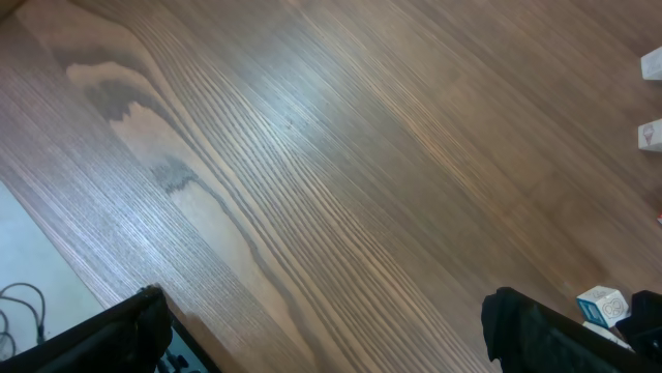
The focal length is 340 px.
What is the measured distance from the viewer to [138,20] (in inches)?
17.31

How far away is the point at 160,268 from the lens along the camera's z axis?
1.298ft

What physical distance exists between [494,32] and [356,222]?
305mm

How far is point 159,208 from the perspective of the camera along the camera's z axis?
15.97 inches

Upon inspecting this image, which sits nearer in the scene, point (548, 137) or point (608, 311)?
point (608, 311)

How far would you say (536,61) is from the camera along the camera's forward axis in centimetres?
42.6

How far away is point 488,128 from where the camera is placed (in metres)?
0.41

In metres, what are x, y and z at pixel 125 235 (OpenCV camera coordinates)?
(-0.249, 0.058, 0.402)

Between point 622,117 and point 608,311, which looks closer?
point 608,311

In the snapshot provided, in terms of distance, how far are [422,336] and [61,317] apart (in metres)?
0.42

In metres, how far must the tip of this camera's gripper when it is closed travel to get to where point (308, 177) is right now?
0.32

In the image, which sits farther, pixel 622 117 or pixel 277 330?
pixel 622 117

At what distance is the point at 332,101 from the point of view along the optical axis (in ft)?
1.38

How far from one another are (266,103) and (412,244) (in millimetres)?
249

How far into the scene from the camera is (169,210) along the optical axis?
1.329 feet

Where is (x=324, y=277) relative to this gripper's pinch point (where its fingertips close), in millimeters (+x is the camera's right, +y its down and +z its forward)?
(-8, 71, 298)

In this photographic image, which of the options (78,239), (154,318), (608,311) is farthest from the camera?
(78,239)

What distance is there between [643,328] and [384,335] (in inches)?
9.23

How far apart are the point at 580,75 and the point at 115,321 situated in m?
0.53

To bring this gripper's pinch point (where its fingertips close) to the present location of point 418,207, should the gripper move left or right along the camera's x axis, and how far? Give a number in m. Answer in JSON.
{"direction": "right", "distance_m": 0.104}

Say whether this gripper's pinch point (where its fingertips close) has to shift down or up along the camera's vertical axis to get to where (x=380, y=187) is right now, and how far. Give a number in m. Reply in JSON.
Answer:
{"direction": "up", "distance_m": 0.034}

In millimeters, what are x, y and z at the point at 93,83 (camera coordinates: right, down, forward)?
(-308, -134, 429)

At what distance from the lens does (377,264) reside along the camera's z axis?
394mm

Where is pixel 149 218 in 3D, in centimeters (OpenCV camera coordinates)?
(-22.1, 3.7, 40.4)

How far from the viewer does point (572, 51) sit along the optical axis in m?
0.43

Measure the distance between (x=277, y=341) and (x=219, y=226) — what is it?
15.0 cm

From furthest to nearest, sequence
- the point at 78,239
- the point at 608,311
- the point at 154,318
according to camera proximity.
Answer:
the point at 78,239 > the point at 608,311 > the point at 154,318
